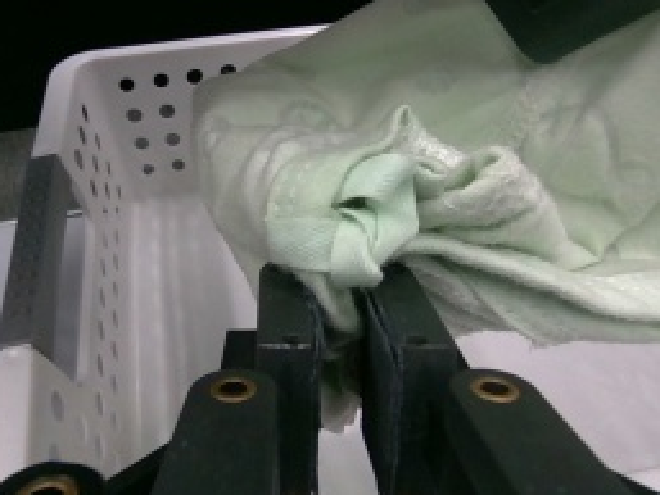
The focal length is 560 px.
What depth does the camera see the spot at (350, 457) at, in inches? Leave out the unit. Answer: 8.1
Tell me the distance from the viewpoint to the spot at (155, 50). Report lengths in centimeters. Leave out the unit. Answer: 23.4
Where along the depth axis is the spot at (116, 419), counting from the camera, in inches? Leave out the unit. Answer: 7.6
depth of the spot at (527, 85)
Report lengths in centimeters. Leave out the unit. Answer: 10.1
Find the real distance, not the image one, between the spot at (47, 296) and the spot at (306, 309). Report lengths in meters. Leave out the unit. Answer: 0.104
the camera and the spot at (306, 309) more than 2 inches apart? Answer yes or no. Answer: yes
